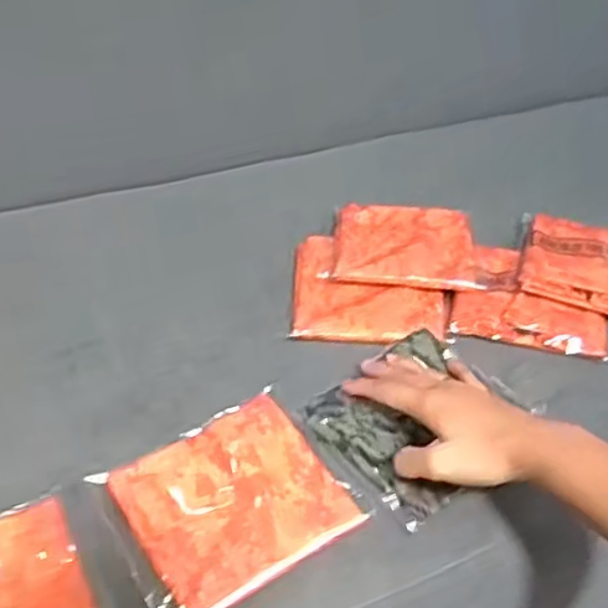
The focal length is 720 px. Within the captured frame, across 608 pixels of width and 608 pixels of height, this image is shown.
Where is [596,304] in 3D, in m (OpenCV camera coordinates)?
(0.247, 0.000, 0.583)

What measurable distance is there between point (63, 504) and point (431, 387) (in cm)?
24.7

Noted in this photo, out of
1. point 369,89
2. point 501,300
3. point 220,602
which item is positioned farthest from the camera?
point 369,89

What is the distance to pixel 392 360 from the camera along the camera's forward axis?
543 mm

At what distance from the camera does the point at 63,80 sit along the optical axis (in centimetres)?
75.1

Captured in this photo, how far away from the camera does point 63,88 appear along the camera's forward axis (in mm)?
751

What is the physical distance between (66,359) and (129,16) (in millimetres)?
362

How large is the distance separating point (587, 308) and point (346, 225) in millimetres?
228

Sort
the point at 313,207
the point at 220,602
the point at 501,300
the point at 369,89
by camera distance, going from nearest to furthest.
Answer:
the point at 220,602 → the point at 501,300 → the point at 369,89 → the point at 313,207

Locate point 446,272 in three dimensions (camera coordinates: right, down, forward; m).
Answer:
(0.121, -0.027, 0.602)

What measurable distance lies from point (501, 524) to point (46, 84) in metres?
0.594

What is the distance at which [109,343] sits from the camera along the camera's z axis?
0.607 m

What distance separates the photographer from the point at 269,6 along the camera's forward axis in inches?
28.34

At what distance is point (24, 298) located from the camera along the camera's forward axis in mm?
661

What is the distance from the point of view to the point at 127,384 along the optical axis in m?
0.570

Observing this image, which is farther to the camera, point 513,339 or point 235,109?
point 235,109

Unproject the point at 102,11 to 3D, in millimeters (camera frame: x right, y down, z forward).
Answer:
(-193, -285, 748)

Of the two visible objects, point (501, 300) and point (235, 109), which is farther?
point (235, 109)

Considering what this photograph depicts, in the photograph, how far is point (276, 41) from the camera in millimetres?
720

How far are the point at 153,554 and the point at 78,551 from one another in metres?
0.045

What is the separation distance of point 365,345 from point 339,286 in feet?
0.232

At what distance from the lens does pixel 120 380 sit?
57.4cm
